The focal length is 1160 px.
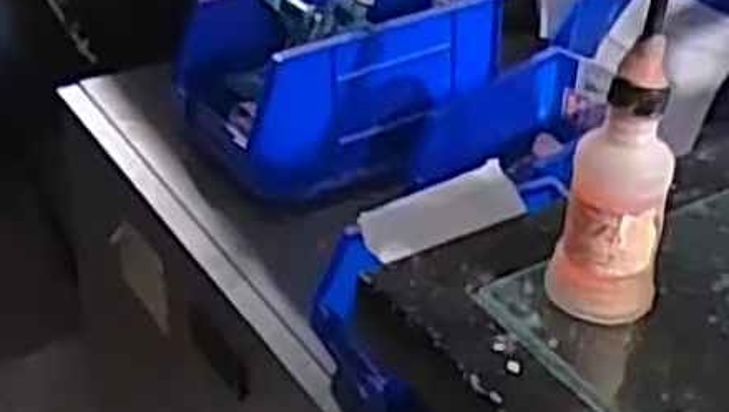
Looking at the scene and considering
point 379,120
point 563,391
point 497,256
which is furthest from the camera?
point 379,120

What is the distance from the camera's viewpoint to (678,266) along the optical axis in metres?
0.49

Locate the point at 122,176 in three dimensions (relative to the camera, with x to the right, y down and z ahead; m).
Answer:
(-0.176, -0.021, 0.844)

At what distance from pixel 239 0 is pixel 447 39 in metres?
0.15

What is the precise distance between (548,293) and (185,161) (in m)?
0.46

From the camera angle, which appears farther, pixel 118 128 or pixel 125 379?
pixel 125 379

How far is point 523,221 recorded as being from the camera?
0.51m

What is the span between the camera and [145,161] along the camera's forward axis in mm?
863

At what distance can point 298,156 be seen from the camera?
805 mm

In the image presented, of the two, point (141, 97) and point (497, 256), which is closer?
point (497, 256)

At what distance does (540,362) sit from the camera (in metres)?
0.44

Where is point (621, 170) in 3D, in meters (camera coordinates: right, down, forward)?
(0.096, -0.013, 0.430)

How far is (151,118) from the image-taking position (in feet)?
2.95

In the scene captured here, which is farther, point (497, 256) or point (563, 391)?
point (497, 256)

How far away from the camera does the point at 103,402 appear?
1.14 m

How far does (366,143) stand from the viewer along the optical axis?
858mm

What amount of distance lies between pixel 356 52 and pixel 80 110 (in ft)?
0.80

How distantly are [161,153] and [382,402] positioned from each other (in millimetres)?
328

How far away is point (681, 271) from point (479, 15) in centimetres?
38.4

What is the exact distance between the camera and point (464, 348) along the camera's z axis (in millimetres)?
445

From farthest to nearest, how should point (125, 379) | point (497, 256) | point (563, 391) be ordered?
point (125, 379) → point (497, 256) → point (563, 391)

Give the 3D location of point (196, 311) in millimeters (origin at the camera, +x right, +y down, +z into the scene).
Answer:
(-114, 72, 792)

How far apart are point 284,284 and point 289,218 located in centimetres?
7.4
